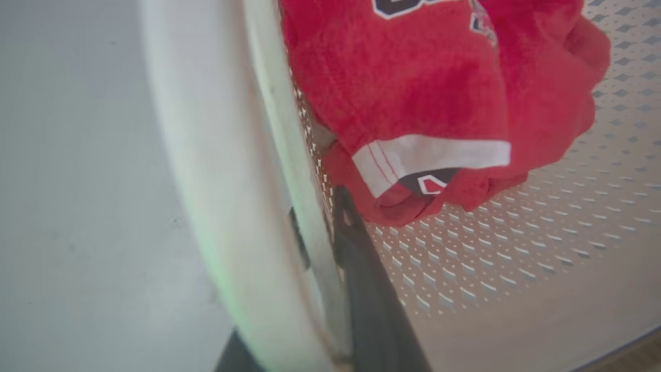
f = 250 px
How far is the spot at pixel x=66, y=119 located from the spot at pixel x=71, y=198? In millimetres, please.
71
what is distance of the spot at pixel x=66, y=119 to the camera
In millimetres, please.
210
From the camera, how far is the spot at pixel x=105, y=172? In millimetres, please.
219
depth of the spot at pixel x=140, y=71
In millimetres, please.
205
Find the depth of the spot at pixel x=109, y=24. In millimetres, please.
195
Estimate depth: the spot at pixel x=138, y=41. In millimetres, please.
199
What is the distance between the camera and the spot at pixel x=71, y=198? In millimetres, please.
218
